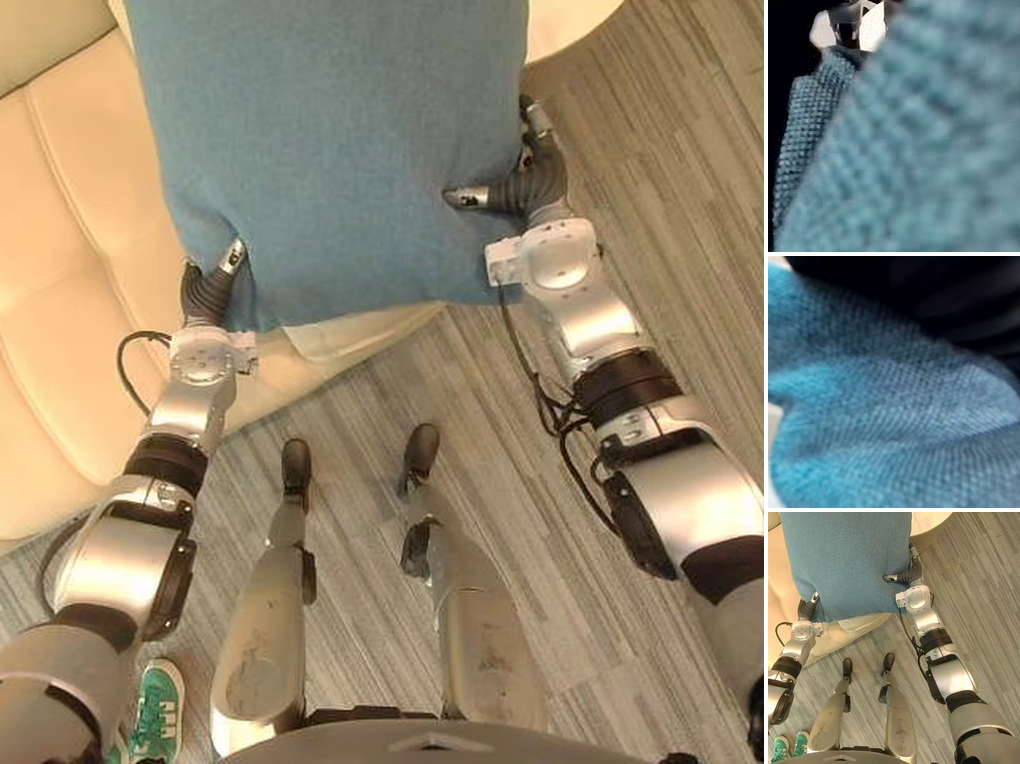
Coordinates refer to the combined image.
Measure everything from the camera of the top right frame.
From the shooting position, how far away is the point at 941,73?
0.066 metres

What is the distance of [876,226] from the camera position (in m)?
0.069

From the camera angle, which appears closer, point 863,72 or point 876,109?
point 863,72

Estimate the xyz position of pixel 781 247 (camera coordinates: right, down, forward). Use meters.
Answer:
(-0.028, 0.030, 0.072)

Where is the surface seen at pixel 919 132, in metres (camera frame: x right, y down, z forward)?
(0.005, 0.001, 0.067)

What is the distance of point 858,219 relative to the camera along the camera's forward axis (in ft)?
0.229

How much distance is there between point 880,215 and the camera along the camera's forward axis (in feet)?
0.227

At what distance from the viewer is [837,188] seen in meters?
0.063

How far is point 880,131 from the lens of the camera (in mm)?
72

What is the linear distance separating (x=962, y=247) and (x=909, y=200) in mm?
14

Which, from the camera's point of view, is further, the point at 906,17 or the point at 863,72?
the point at 906,17

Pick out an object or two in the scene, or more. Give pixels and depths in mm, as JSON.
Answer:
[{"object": "cloth", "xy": [1018, 182], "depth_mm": 55}]

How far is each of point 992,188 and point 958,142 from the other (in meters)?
0.011

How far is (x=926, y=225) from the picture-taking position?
0.209ft

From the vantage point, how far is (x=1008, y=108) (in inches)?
2.26
